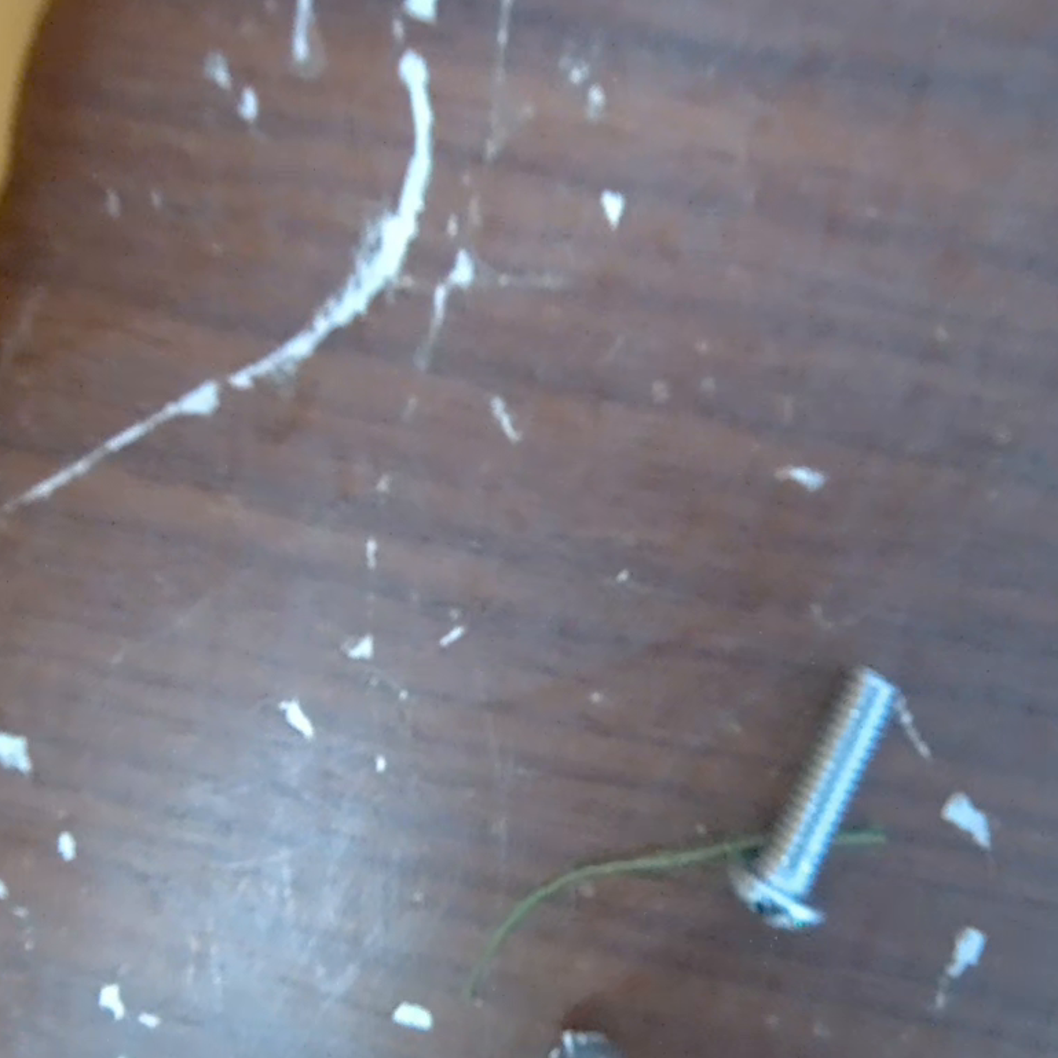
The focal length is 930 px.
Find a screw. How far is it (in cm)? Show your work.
Pixel: (769, 875)
Edge pixels: (766, 921), (857, 669)
Apparent span = √((857 - 766)² + (921 - 669)²) = 268 px
Real span ≈ 2.3 cm
Distance from the camera = focal length · real span / apparent span = 930 · 2.3 / 268 = 8.0 cm
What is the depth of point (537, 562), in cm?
8.8
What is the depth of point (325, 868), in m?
0.096
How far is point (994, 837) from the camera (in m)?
0.090
